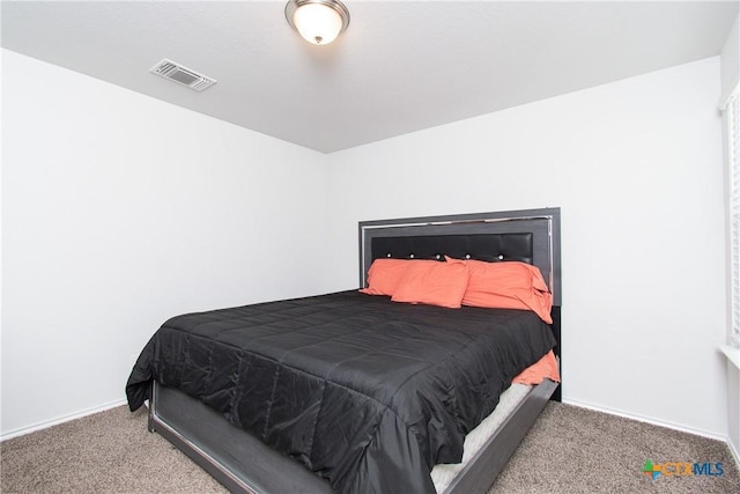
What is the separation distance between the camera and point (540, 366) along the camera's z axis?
2133 millimetres

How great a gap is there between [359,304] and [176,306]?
1.55 metres

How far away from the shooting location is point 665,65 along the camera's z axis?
7.14 ft

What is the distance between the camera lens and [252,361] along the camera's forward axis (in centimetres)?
152

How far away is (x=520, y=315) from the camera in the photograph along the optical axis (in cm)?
221

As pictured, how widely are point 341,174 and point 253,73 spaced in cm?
187

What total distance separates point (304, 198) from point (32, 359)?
2.63 metres

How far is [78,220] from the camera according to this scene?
91.5 inches

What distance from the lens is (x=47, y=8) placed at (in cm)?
171

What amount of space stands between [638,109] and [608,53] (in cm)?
52

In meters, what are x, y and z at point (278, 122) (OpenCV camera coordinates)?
(-0.87, -1.18, 3.18)

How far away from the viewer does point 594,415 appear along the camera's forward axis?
2.33 meters

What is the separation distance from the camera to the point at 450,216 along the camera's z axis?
3162mm

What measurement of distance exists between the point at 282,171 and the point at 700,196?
347 centimetres

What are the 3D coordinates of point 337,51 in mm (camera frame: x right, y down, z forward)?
(-202, -1195, 2062)

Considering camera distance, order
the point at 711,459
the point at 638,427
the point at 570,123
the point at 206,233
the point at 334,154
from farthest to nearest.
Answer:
1. the point at 334,154
2. the point at 206,233
3. the point at 570,123
4. the point at 638,427
5. the point at 711,459

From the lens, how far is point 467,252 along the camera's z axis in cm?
302

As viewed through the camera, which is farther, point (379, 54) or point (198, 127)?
point (198, 127)

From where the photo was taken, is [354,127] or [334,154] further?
[334,154]

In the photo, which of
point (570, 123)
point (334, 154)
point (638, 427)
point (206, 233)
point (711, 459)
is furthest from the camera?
point (334, 154)

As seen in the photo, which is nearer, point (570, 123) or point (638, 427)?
point (638, 427)

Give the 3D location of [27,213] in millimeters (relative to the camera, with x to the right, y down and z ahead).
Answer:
(-2165, -212, 2129)

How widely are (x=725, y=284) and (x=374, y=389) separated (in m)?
2.30
